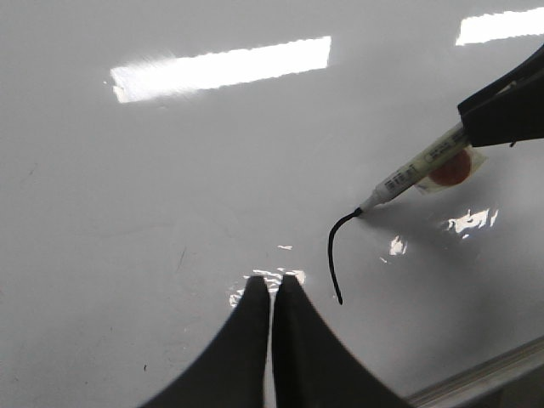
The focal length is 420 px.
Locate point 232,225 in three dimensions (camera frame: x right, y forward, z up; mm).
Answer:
(-26, 274, -25)

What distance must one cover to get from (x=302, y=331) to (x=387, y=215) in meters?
0.240

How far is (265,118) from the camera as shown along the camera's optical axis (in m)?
0.300

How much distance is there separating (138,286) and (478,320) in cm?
24.2

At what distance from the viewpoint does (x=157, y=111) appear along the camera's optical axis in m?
0.278

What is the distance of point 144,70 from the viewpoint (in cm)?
28.2

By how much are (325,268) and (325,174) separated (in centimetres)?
6.7

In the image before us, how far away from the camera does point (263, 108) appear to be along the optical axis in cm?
30.1

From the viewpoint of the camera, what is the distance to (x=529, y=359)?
12.20 inches

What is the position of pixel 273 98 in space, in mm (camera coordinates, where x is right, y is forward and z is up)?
(1, 305, 65)

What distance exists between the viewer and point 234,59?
0.996 feet

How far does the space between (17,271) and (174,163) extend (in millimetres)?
106

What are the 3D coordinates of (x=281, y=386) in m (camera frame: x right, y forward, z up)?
(0.002, 0.088, -0.042)

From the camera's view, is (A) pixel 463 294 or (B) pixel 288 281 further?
(A) pixel 463 294

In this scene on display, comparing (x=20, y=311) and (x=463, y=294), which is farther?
(x=463, y=294)

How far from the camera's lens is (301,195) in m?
0.294

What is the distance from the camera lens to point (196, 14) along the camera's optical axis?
0.994ft

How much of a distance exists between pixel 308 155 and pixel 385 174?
0.063 m

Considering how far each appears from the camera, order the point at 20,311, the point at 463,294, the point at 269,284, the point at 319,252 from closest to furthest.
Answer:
the point at 269,284
the point at 20,311
the point at 319,252
the point at 463,294

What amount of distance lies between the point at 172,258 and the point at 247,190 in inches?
2.60

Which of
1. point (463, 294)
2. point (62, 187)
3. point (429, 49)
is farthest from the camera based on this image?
point (429, 49)

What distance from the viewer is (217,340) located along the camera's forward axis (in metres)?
0.080

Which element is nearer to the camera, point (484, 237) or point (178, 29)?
point (178, 29)
